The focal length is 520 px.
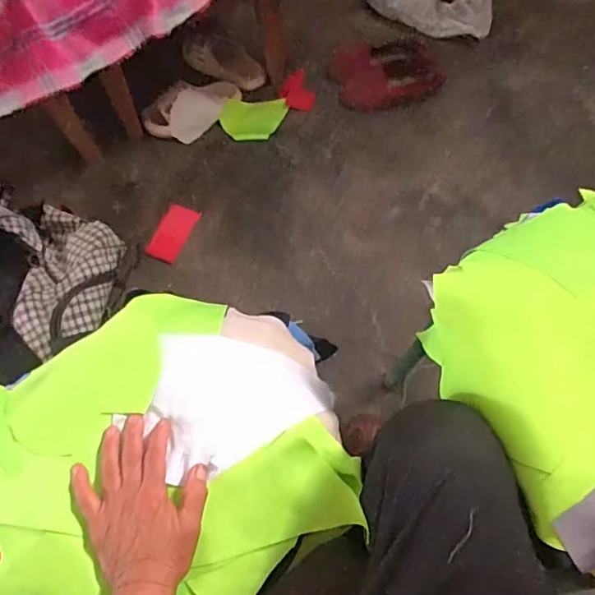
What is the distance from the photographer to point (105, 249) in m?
0.973

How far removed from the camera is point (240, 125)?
1.154 m

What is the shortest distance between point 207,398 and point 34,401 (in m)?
0.185

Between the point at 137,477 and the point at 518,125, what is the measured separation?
106.3 centimetres

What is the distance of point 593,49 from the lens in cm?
116.7

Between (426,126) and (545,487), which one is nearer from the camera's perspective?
(545,487)

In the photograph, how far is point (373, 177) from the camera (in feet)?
3.565

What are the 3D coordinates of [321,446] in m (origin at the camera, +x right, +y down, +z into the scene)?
(0.024, 0.148, 0.517)

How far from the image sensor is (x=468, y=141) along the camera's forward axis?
1129mm

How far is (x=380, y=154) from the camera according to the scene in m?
1.112

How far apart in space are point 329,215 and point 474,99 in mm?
444

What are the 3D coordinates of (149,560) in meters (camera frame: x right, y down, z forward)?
(-0.128, 0.227, 0.452)

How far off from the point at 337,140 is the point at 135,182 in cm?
44.3

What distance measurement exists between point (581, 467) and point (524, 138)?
0.913 metres

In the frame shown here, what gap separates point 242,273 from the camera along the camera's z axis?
3.361ft

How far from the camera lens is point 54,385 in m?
0.560

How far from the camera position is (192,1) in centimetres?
81.7

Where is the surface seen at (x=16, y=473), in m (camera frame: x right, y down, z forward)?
(-0.281, 0.176, 0.522)

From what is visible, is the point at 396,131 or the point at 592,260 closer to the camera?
the point at 592,260

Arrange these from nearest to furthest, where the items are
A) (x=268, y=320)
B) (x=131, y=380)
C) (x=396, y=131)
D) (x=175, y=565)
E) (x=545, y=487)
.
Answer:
(x=545, y=487) < (x=175, y=565) < (x=131, y=380) < (x=268, y=320) < (x=396, y=131)

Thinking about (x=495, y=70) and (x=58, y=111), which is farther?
(x=495, y=70)

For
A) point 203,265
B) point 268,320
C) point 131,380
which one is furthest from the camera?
point 203,265

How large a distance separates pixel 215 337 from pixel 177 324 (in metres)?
0.045
